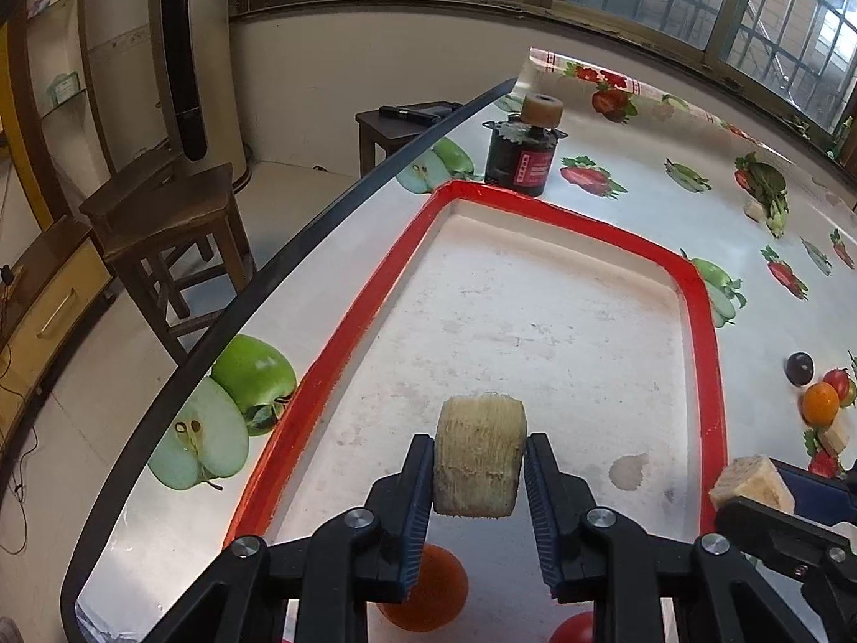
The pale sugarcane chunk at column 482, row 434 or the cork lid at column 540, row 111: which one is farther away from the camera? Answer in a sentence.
Of the pale sugarcane chunk at column 482, row 434 and the cork lid at column 540, row 111, the one sitting further away is the cork lid.
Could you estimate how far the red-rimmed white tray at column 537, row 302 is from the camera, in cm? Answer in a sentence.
The red-rimmed white tray at column 537, row 302 has a depth from the camera of 24.3 centimetres.
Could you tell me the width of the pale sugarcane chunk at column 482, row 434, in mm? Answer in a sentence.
The width of the pale sugarcane chunk at column 482, row 434 is 26 millimetres.
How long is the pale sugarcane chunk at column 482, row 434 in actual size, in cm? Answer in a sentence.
The estimated length of the pale sugarcane chunk at column 482, row 434 is 3.7 centimetres.
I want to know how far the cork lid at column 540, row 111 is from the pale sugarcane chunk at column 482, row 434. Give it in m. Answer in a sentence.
The direct distance between the cork lid at column 540, row 111 and the pale sugarcane chunk at column 482, row 434 works out to 0.267 metres.
